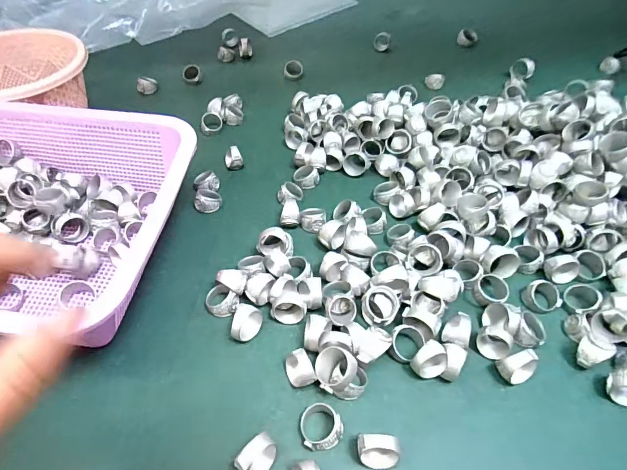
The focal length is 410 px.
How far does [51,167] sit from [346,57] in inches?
17.28

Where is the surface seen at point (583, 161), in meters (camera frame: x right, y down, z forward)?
(0.240, -0.066, 0.394)

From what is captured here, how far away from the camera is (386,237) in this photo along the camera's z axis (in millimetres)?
387

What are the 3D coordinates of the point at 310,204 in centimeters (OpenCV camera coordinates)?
(-0.4, -3.1, 42.3)

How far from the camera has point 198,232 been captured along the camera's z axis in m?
0.380

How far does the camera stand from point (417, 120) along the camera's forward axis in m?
0.451

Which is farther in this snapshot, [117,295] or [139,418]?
[139,418]

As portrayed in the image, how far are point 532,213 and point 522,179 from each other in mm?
33

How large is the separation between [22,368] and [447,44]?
28.09 inches

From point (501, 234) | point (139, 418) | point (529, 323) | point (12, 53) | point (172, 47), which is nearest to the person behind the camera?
point (139, 418)

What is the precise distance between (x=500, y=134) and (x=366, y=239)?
0.672 feet

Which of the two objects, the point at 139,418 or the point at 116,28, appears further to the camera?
the point at 116,28

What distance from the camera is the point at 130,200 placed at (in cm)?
36.3

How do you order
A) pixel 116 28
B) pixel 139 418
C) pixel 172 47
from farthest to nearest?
pixel 172 47
pixel 116 28
pixel 139 418

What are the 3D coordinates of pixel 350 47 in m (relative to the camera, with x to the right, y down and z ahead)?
(0.055, -0.290, 0.641)

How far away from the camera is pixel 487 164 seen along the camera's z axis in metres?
0.430

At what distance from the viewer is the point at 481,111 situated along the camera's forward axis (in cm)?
45.6

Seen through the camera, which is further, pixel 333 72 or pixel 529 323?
pixel 333 72

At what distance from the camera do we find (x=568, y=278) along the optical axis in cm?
36.5

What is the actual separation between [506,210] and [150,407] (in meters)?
0.346

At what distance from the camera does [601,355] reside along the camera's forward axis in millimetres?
302

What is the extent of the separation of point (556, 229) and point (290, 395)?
0.884 feet

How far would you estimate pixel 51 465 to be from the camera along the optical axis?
240mm
